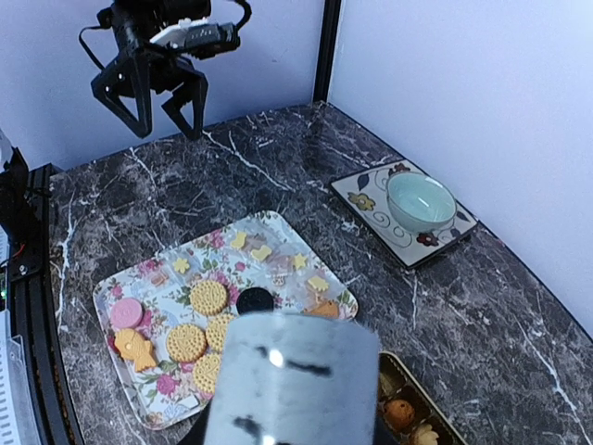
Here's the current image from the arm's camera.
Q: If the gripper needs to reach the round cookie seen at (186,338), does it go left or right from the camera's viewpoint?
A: Left
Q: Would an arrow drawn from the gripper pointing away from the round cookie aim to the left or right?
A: Right
